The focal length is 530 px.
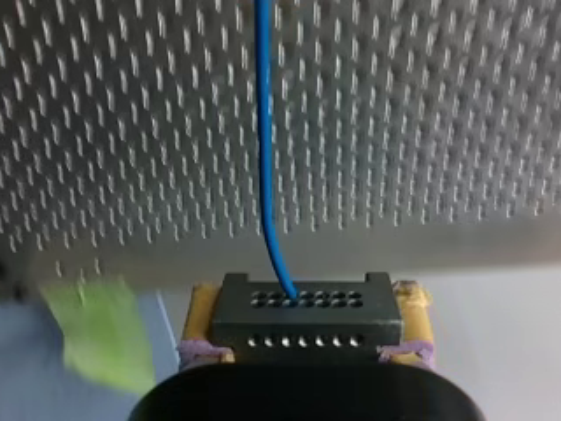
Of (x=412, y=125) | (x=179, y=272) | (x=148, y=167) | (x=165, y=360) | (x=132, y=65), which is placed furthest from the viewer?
(x=165, y=360)

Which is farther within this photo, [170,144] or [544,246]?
[544,246]

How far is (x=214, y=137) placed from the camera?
1.098 feet

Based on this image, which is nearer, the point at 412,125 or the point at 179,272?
the point at 412,125

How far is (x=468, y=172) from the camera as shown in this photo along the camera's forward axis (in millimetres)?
354

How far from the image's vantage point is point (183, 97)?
1.028 ft

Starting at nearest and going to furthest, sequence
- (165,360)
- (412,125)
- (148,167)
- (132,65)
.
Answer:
(132,65) → (412,125) → (148,167) → (165,360)

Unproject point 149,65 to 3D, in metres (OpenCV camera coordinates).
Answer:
(-0.072, -0.080, 0.299)

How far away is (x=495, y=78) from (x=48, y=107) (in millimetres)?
261

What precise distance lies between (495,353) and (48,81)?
47.2 centimetres

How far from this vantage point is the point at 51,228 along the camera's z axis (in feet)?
1.28

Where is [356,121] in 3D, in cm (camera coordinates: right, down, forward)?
(4.7, -5.5, 32.6)

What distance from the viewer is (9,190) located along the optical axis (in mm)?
364

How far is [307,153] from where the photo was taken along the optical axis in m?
0.34

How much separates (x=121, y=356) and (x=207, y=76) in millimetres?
289

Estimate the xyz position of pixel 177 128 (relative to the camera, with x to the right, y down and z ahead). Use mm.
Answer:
(-63, -50, 329)

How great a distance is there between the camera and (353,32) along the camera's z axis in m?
0.28

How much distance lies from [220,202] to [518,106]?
20.3 centimetres

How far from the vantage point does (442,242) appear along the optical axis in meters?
0.40

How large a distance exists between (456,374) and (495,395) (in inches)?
3.03

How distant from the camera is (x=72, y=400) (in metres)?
0.56

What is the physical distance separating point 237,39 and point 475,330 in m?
0.37

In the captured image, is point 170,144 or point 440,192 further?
point 440,192
